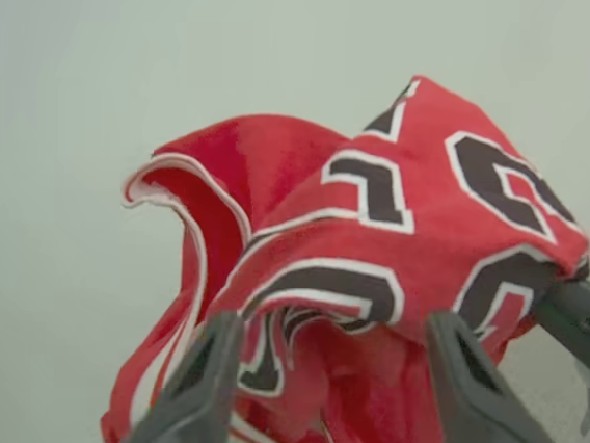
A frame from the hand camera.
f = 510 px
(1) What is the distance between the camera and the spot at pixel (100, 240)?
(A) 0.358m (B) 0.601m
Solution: (B)
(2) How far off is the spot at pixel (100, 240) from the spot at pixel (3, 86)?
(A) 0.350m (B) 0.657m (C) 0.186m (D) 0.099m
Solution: (C)
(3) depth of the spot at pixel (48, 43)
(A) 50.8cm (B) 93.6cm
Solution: (A)
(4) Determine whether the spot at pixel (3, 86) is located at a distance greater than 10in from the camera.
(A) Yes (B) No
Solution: (A)
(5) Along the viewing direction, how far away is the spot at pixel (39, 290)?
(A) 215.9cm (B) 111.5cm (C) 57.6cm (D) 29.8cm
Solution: (C)
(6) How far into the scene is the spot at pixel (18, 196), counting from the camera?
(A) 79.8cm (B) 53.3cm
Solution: (B)
